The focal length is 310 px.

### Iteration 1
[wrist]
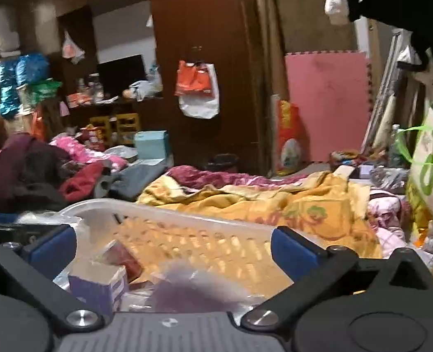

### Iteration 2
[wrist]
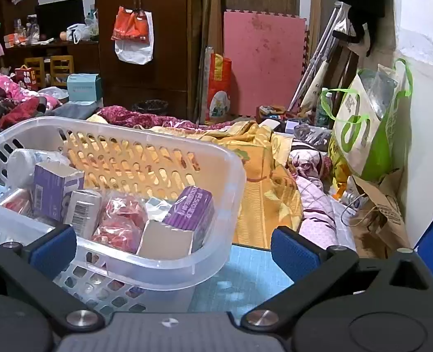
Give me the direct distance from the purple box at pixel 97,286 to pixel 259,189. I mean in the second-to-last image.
103 cm
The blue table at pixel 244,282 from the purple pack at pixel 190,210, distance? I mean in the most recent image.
About 12 cm.
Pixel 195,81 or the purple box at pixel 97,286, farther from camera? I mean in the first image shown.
The more distant is pixel 195,81.
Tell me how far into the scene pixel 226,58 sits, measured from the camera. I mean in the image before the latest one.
Around 224 cm.
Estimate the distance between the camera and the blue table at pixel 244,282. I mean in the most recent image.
Looks like 34 cm.
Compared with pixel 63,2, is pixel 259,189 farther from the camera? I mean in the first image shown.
no
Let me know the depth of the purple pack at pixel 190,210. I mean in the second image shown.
Around 28 cm.
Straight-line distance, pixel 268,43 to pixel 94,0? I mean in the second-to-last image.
Around 169 cm, point to point.
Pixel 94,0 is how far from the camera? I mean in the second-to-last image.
The depth is 241 cm.
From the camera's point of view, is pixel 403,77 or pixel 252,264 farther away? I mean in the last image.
Pixel 403,77 lies farther out.
